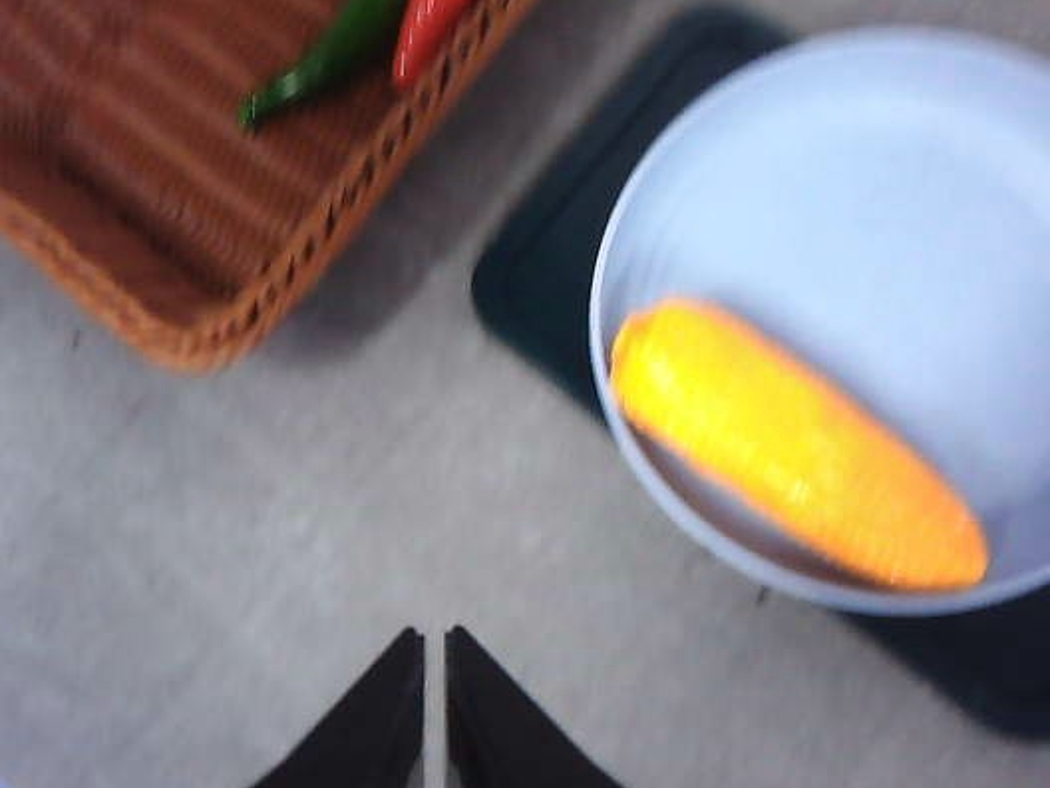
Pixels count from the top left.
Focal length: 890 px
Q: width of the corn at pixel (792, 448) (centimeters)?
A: About 4.9 centimeters
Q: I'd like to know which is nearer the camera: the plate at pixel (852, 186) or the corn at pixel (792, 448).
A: The corn
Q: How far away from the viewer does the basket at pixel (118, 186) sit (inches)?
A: About 15.4 inches
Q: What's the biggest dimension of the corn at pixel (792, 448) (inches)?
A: About 5.5 inches
